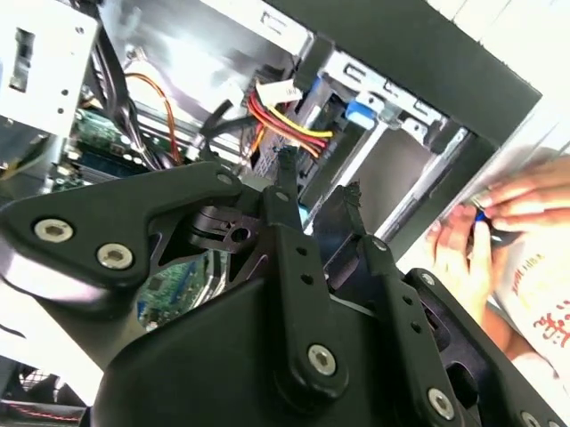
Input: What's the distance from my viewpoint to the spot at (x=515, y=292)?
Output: Around 605 millimeters.
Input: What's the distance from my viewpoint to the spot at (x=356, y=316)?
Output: Around 88 millimeters.
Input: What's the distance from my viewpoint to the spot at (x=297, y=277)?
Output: Around 80 millimeters.
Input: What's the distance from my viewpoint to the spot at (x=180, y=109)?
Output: Around 337 millimeters.
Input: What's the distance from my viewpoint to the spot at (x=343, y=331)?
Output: Around 81 millimeters.
